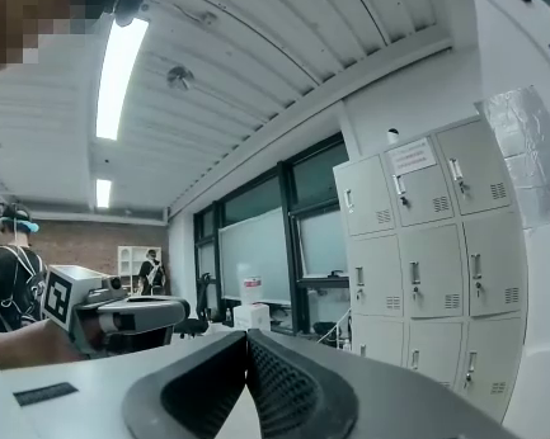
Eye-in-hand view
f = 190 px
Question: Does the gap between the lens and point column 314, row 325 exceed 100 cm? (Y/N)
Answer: Y

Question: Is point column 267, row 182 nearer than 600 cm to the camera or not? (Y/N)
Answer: Y

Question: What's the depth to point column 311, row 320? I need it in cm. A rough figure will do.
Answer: 214 cm

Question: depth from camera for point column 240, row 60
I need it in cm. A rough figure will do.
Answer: 132 cm

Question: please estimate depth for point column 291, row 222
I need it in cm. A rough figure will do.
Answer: 223 cm

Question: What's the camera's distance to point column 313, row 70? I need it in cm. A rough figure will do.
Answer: 151 cm

